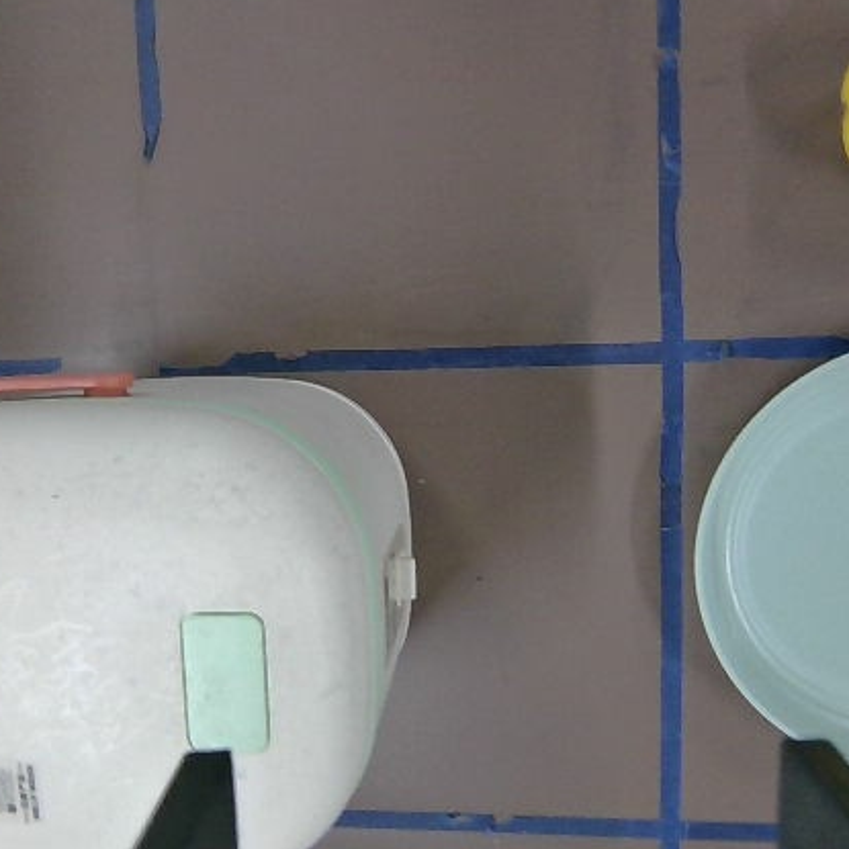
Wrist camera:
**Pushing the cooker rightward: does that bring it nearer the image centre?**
yes

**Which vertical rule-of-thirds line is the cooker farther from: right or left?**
right

